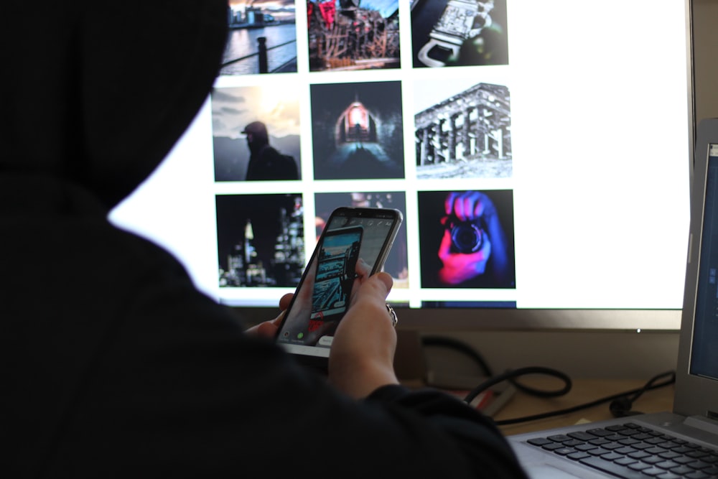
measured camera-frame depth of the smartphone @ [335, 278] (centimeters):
85.5
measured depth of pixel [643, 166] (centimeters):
90.8
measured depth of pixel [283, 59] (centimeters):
96.0
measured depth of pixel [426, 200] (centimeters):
94.5
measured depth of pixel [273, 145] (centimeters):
96.8
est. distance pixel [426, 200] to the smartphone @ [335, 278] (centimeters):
13.6
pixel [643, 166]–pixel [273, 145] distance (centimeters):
32.5
